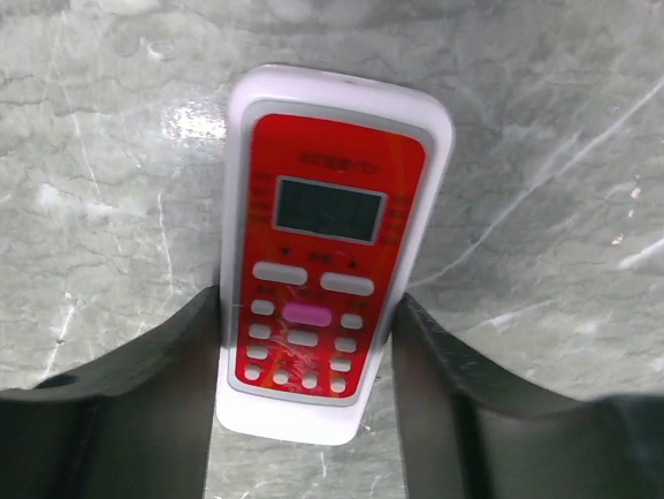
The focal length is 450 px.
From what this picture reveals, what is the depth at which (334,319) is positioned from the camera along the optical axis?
133 millimetres

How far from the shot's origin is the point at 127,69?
0.114m

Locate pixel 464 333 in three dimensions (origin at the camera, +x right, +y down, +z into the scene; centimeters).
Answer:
(4.7, 3.0, 16.0)

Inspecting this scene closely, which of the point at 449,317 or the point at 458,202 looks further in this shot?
the point at 449,317

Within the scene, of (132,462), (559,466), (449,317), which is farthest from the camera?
(449,317)

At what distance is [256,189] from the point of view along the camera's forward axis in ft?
0.368

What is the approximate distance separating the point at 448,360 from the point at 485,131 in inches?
2.51

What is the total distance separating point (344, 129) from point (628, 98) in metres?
0.074

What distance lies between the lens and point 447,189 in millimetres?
129

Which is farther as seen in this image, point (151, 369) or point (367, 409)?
point (367, 409)

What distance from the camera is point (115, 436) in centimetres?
6.6

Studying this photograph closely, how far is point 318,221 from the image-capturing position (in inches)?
4.58

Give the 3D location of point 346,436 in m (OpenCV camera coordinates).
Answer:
(0.005, 0.068, 0.163)

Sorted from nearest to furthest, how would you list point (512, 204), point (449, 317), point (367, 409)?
1. point (512, 204)
2. point (449, 317)
3. point (367, 409)

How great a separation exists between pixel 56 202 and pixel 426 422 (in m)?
0.123

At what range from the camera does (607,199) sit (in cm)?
12.9

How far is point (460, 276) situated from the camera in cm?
14.6

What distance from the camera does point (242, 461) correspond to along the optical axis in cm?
21.1

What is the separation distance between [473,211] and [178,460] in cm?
10.0

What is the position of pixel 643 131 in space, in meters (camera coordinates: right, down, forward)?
(0.083, -0.031, 0.118)

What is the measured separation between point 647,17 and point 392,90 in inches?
2.41

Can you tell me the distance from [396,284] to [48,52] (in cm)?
10.9

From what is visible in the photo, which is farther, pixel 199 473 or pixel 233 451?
pixel 233 451
